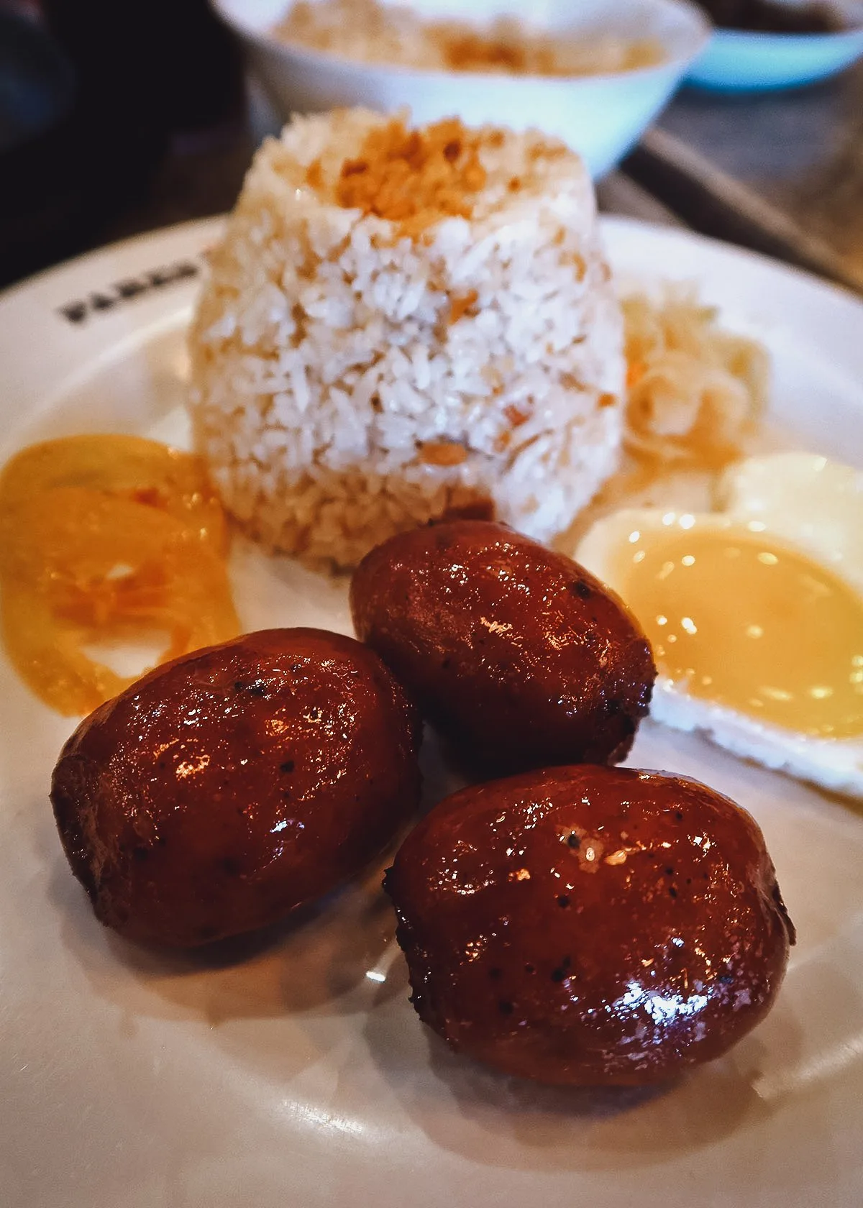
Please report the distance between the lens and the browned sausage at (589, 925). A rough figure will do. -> 145 millimeters
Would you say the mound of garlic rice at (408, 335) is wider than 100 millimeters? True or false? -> false
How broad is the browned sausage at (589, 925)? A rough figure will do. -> 39 millimeters
